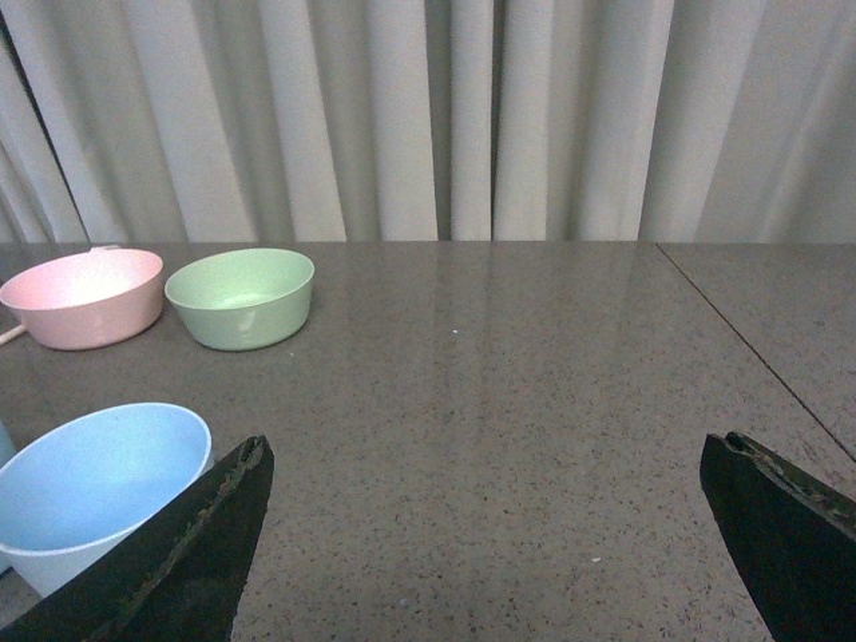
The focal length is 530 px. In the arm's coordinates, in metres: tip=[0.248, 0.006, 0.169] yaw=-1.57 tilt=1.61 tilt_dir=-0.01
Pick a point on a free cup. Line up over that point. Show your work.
Free cup: at (100, 487)
Where the gripper would land: below the image
Gap right in the image ~ -0.158 m
Gap up in the image ~ 0.098 m
Image right, in the arm's axes = (cos(yaw), sin(yaw)) = (cos(-1.57), sin(-1.57)) = (0.001, -1.000)
Image up, in the arm's axes = (-sin(yaw), cos(yaw)) = (1.000, 0.001)
Move = gap right * image right + gap up * image up = -0.158 * (0.001, -1.000) + 0.098 * (1.000, 0.001) = (0.098, 0.158) m
New position = tip + move = (0.248, 0.006) + (0.098, 0.158) = (0.346, 0.164) m
Length of the move = sqrt(0.098**2 + 0.158**2) = 0.186 m
Already lined up (within 0.02 m)? 0.186 >= 0.02, so no
